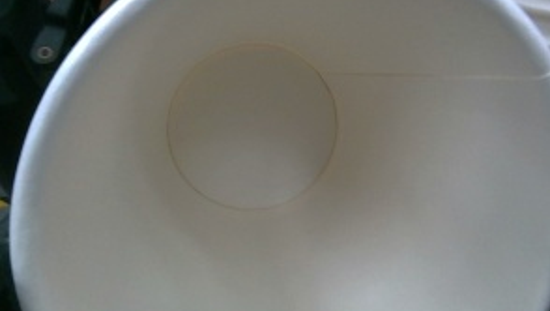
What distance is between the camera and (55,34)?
15.3cm

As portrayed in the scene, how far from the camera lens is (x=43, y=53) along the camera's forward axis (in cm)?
15.4

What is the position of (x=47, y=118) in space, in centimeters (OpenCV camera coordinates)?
(-3.2, -0.5, 5.5)

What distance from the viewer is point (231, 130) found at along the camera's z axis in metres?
0.129

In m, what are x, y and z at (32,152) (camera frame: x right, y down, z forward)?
(-0.035, 0.000, 0.056)

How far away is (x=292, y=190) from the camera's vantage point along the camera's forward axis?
0.461 feet

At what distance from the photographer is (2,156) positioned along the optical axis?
43.1cm

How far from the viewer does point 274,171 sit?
0.453 feet

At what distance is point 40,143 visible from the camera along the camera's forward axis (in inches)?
2.21

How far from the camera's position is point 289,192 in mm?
141

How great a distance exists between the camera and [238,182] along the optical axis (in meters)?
0.137
